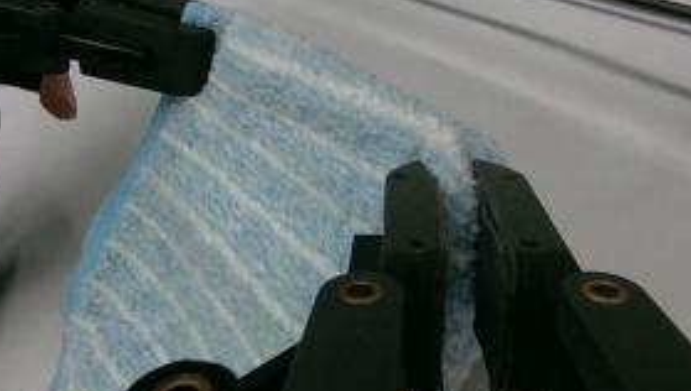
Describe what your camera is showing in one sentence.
A light blue cloth with white stripes is held up by two black grippers in front of a pale, whitish surface, with a fingertip visible at the left edge.

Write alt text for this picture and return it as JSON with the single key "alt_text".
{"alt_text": "Black grippers holding a light blue, white-striped cloth by its corners above a pale surface"}

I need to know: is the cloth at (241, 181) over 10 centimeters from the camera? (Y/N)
Y.

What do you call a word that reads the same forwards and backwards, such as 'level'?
It is called a palindrome.

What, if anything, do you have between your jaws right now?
A blue and white striped cloth

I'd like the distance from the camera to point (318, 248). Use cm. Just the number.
13.5

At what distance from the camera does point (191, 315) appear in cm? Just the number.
16.5

